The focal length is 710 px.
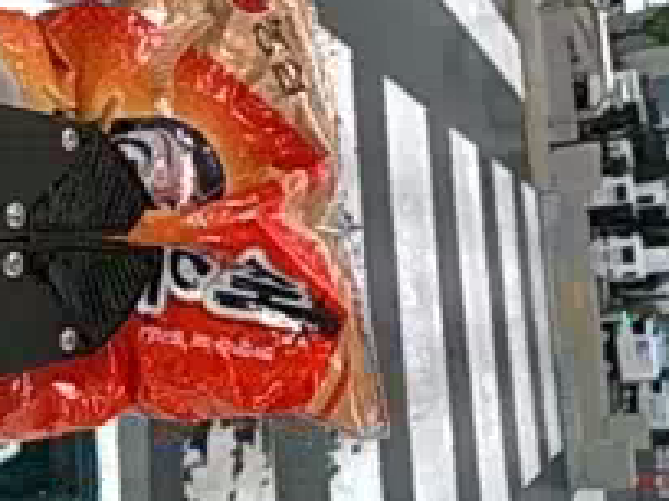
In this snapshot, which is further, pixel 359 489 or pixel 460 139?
pixel 460 139

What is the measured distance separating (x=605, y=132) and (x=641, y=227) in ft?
5.360

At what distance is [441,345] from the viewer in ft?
11.562

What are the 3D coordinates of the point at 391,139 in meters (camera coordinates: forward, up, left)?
(3.234, 0.510, -0.268)

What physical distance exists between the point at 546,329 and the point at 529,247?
2.505 ft

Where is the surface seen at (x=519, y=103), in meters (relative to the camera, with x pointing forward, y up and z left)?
(5.986, 1.267, -1.595)

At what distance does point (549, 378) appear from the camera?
18.959 feet

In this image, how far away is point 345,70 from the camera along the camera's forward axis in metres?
2.879

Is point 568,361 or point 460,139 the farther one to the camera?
point 568,361

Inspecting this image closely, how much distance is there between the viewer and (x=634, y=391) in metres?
8.835

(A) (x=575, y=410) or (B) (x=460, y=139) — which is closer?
(B) (x=460, y=139)

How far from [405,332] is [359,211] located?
2.034 feet

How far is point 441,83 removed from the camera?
4.030 metres

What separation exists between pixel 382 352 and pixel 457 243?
1260mm

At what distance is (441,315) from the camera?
357.5 cm

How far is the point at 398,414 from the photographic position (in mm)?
2957

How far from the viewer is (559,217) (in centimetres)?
671.9
